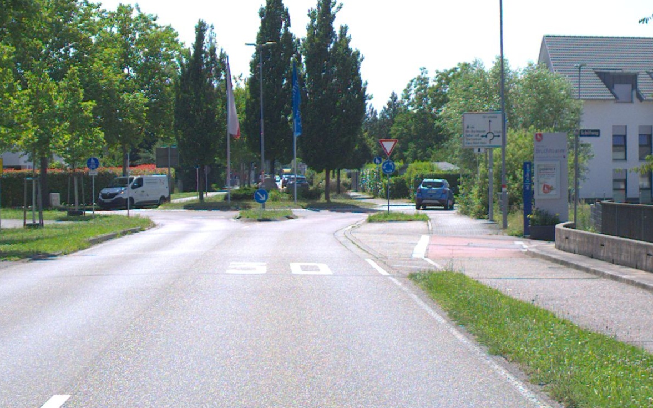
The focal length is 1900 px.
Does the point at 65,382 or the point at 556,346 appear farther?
the point at 556,346

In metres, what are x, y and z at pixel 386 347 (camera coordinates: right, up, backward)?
(0.52, -1.23, -16.41)

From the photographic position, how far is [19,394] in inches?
496

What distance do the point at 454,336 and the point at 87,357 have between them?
395 centimetres

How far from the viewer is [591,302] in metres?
23.4

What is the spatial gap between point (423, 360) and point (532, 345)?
55.2 inches

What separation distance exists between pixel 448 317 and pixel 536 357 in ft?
15.9

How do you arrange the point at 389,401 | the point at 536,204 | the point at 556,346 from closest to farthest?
the point at 389,401, the point at 556,346, the point at 536,204

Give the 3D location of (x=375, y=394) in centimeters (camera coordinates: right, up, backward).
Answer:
(33, -128, -1288)

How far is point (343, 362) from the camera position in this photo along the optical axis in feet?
49.5

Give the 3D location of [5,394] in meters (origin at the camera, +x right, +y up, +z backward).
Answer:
(-2.13, -1.26, -12.62)

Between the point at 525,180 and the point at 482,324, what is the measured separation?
173ft

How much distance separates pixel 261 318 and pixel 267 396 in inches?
264

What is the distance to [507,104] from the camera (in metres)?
79.4

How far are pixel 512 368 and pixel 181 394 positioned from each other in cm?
308

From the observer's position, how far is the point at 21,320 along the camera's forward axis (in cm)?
1940

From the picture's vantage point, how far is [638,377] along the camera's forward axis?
44.6ft

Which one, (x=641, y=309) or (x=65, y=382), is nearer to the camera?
(x=65, y=382)

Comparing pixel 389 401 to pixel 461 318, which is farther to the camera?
pixel 461 318

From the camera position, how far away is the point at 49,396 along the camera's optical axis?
1257 centimetres

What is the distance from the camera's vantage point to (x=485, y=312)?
19891 mm

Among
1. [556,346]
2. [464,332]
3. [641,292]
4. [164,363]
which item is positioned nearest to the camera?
[164,363]

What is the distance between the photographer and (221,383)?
1342 cm
